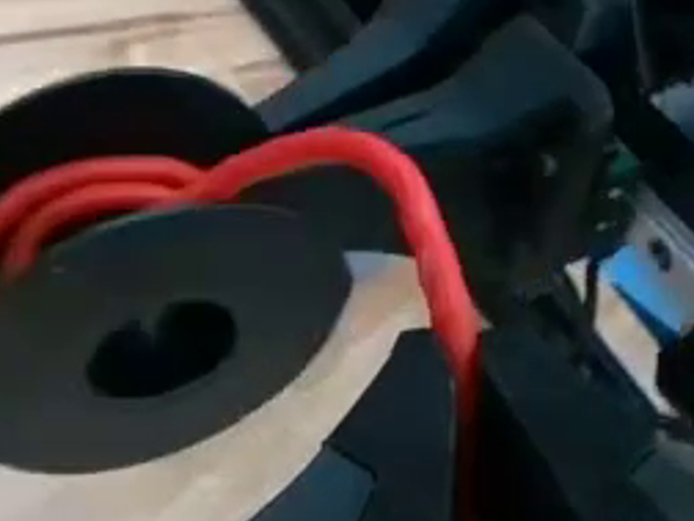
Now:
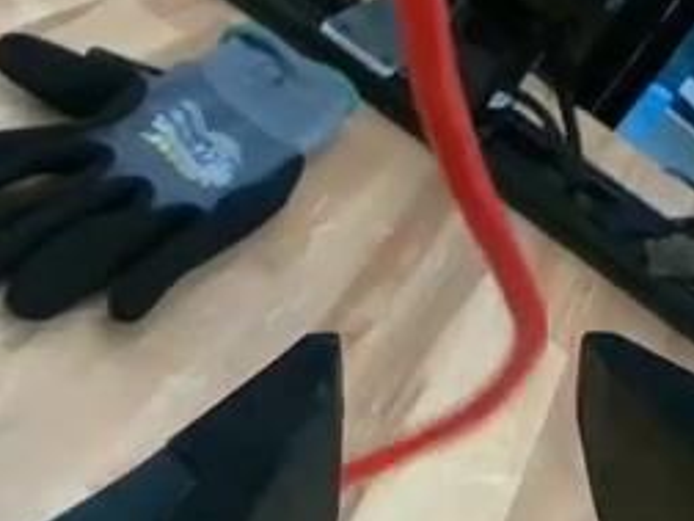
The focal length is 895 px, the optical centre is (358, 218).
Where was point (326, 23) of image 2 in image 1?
hidden
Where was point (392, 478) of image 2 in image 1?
out of view
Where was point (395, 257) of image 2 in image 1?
hidden
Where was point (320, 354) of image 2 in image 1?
on the gripper
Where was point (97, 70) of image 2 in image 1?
hidden
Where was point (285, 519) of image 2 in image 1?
on the gripper
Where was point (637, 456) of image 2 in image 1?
on the gripper
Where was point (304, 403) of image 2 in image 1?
on the gripper
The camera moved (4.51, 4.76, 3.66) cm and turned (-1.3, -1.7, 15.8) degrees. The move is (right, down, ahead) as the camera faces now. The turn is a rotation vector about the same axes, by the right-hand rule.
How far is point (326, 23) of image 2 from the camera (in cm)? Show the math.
Match in image 1: hidden, so can't triangulate
Estimated depth ≈ 51.8 cm
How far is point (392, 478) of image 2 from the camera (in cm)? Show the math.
Match in image 1: out of view, so can't triangulate
Estimated depth ≈ 33.2 cm
